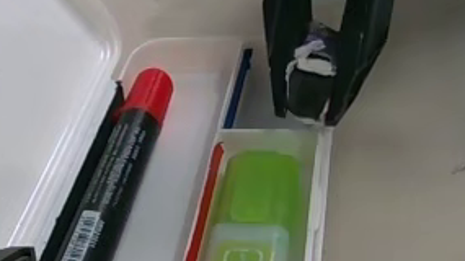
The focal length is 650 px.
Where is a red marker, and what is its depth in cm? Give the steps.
Position in the image: (108, 199)
Edges: (85, 195), (129, 211)
Size in the image = sqrt((129 - 85)^2 + (211 - 195)^2) = 47 px
Physical size: about 1.6 cm
Distance = focal length * physical size / size in the image = 650 * 1.6 / 47 = 22.1 cm
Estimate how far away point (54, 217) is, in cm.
21.2
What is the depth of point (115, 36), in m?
0.258
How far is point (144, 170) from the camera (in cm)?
23.6
